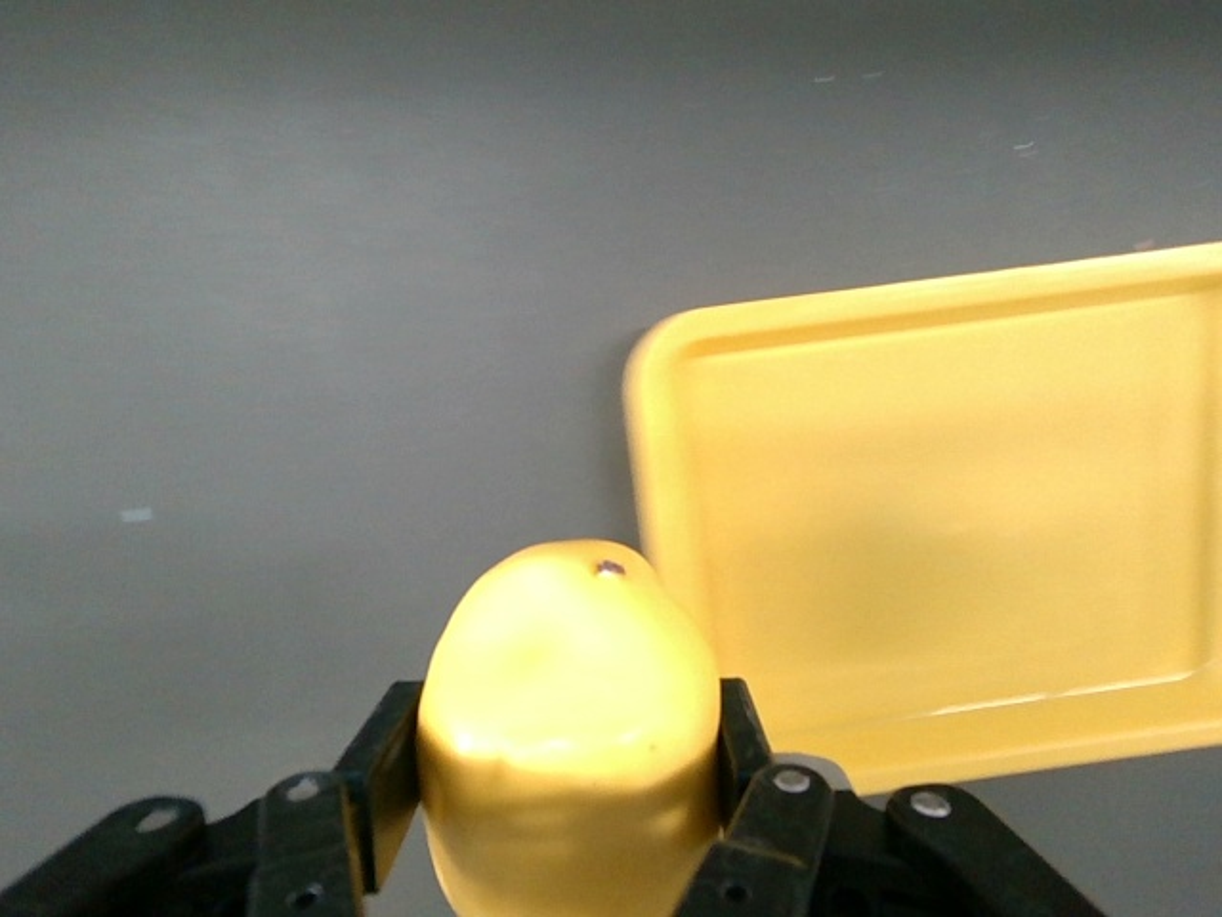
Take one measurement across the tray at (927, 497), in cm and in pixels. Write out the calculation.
Physical size ≈ 25.9 cm
Edges: (917, 281), (979, 776)
Size in pixels = √((979 − 917)² + (776 − 281)²) = 499 px
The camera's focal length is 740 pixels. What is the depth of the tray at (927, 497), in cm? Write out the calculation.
Depth = focal length × physical size ÷ size in pixels = 740 × 25.9 ÷ 499 = 38.4 cm
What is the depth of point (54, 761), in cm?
40.4
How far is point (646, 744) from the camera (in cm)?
11.8
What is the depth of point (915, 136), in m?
0.36
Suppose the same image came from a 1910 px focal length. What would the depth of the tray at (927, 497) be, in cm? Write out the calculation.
Depth = focal length × physical size ÷ size in pixels = 1910 × 25.9 ÷ 499 = 99.1 cm
